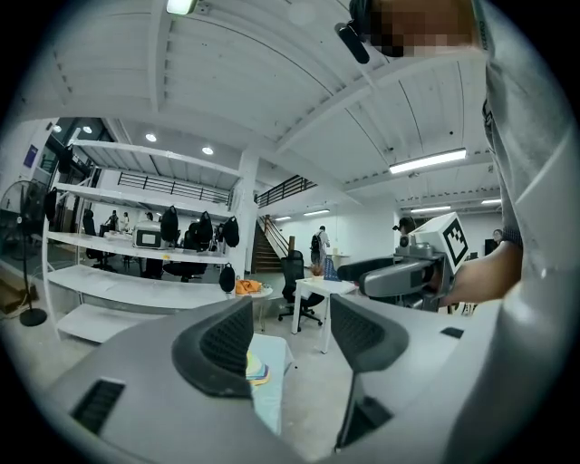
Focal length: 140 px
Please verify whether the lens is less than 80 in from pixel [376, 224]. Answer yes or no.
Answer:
No
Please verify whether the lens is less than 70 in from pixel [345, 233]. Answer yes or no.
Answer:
No
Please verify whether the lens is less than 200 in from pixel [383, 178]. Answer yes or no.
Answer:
Yes
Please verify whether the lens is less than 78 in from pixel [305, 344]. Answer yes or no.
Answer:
Yes
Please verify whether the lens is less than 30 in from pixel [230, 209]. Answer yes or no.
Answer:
No
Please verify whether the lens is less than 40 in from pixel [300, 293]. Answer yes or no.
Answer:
No
